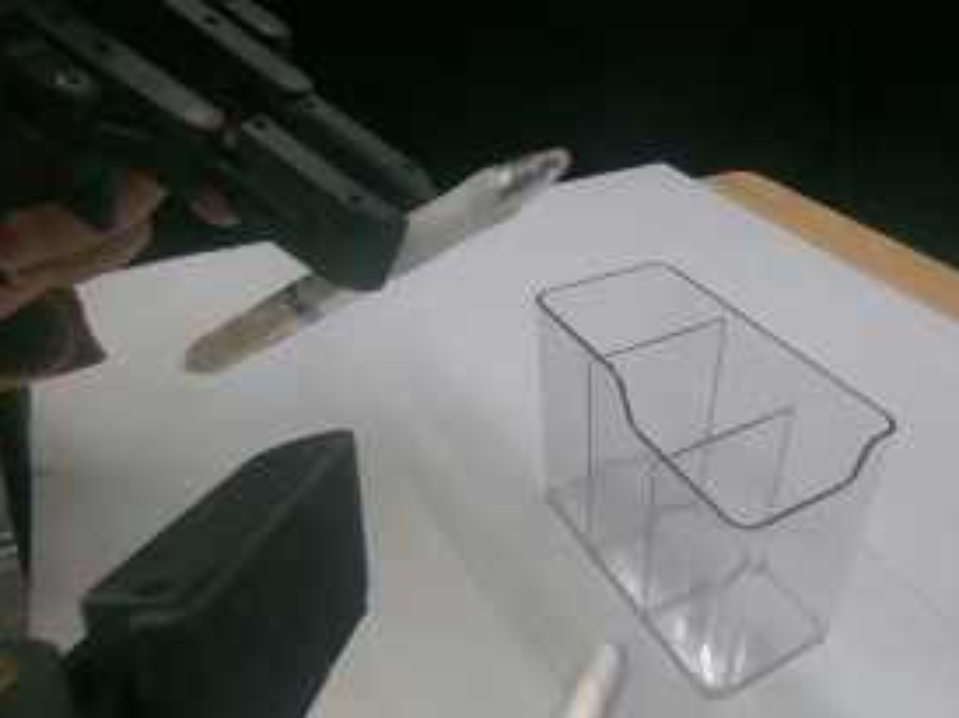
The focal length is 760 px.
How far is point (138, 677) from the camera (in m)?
0.061
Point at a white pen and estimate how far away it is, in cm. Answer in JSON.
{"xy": [484, 201], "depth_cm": 16.3}
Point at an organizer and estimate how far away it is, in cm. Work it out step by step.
Position in the image: (719, 446)
Edge pixels: (577, 283), (835, 606)
Size in the image = √((835 − 577)² + (606 − 283)²) = 413 px
Real size ≈ 15.2 cm
Distance from the camera = focal length × real size / size in the image = 760 × 15.2 / 413 = 28.0 cm
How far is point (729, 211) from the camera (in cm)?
61.6
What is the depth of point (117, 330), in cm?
44.9
